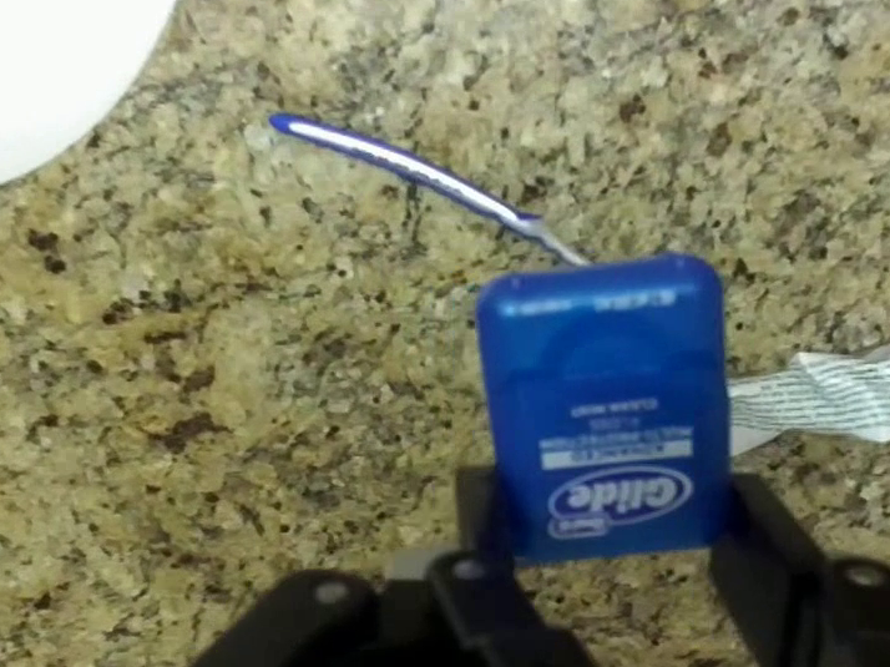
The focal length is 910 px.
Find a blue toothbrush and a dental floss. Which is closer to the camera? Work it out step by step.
Blue toothbrush: pixel (406, 163), depth ≈ 36.3 cm
Dental floss: pixel (607, 395), depth ≈ 15.5 cm
Depths: 15.5 < 36.3
Closer: dental floss
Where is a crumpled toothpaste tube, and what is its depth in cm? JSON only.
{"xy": [855, 392], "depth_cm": 36.3}
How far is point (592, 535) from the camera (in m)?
0.164
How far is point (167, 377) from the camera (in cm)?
41.1
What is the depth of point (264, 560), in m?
0.445
